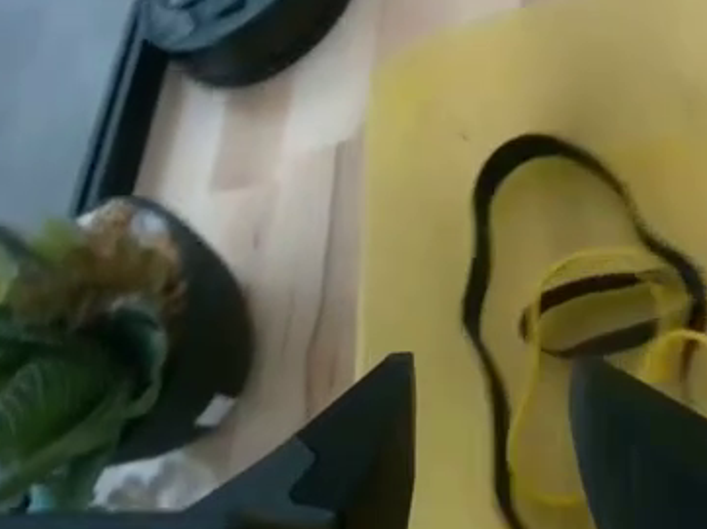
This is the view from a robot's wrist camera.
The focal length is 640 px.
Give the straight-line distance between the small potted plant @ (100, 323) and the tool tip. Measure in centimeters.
13.3 cm

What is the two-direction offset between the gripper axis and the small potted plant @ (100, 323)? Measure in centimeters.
left: 10.9 cm, down: 2.2 cm

